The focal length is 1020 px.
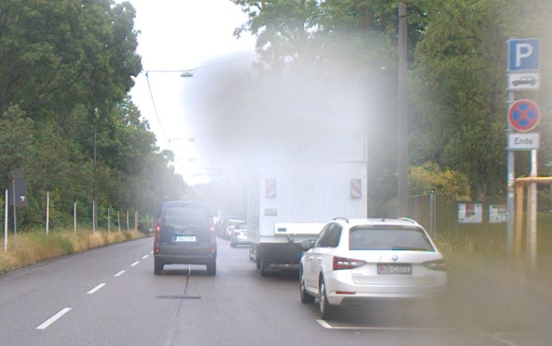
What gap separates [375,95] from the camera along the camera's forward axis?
50691 millimetres

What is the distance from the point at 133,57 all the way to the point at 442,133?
889 inches

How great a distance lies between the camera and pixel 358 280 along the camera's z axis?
14.6m

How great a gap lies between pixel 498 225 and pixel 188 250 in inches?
628

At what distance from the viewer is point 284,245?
27524 millimetres

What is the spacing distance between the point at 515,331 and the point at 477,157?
25411mm

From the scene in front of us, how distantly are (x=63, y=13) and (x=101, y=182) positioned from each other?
11.6 m

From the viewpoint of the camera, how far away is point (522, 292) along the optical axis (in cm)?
1403

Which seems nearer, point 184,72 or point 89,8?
point 184,72

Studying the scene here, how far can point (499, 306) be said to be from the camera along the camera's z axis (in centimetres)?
1417

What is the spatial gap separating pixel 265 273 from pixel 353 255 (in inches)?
465

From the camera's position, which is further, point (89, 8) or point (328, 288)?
point (89, 8)

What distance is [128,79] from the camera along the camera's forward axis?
5795cm

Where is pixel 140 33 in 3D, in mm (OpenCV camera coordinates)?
(-7457, -7345, 56008)

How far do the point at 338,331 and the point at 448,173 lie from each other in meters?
33.5

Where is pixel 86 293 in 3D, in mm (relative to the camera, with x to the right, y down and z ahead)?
(-3636, 2192, 19236)

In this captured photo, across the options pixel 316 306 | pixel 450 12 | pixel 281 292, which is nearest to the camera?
pixel 316 306

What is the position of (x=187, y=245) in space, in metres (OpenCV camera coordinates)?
(-2.20, 1.71, 25.12)

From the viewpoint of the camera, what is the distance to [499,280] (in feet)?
56.9

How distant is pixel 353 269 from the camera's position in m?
14.6

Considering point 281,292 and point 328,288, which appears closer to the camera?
point 328,288

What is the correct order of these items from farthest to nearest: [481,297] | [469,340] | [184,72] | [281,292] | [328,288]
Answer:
[184,72] > [281,292] > [328,288] > [481,297] > [469,340]

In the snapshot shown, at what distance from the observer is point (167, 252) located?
2507 cm
